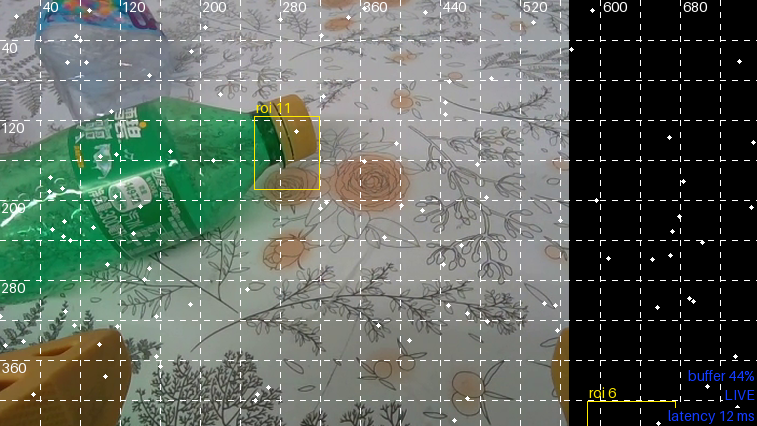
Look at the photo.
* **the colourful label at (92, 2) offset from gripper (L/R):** 149 millimeters left
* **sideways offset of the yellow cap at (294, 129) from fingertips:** 20 millimeters left
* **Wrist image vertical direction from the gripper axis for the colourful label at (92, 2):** up
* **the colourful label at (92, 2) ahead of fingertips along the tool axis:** 210 millimeters
